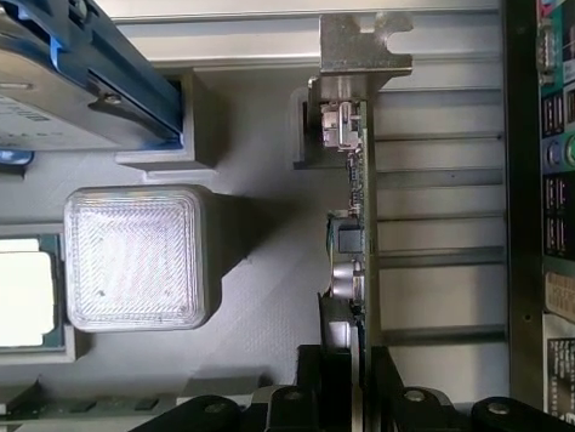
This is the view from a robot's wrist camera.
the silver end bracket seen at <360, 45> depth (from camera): 0.13 meters
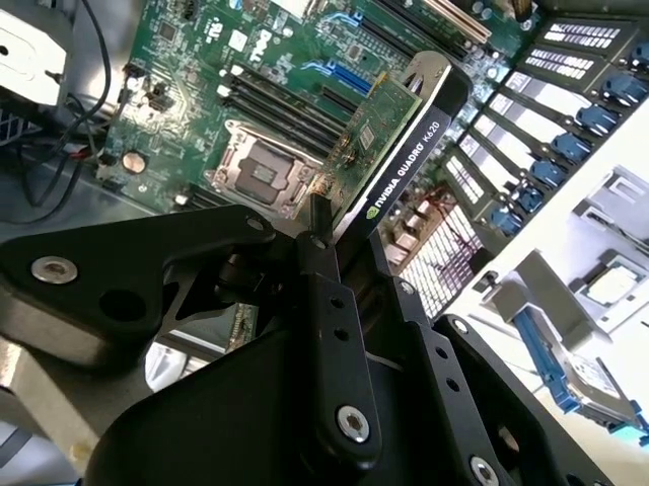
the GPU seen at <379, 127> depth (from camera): 0.13 meters
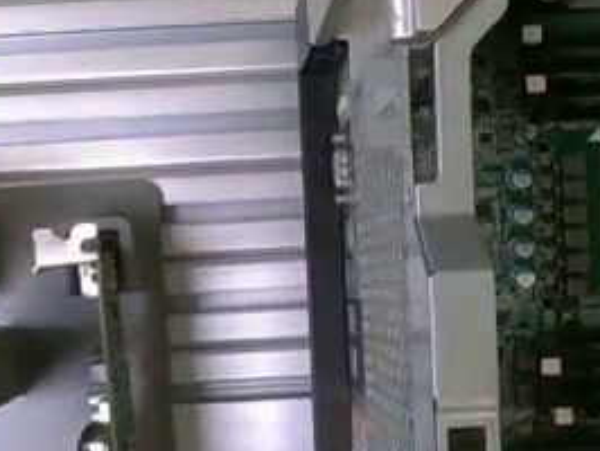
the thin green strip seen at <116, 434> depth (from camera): 0.31 meters
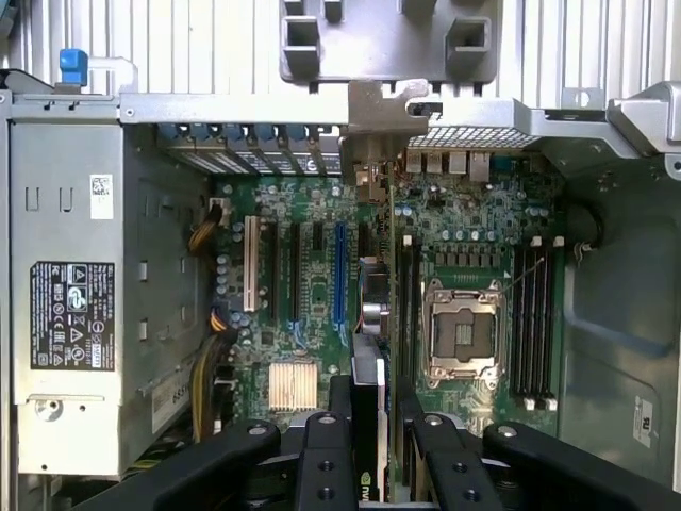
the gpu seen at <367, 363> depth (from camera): 0.15 meters
